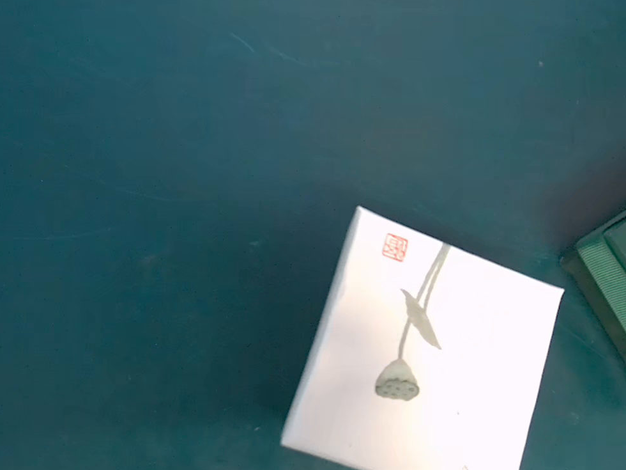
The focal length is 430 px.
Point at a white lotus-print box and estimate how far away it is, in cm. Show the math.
Pixel: (425, 365)
Edge pixels: (319, 325), (535, 401)
Apparent span = sqrt((535 - 319)^2 + (401 - 325)^2) = 229 px
Physical span ≈ 8.7 cm
Depth = focal length * physical span / apparent span = 430 * 8.7 / 229 = 16.3 cm
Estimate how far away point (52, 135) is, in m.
0.186
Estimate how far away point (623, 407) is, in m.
0.206
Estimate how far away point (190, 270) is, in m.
0.187
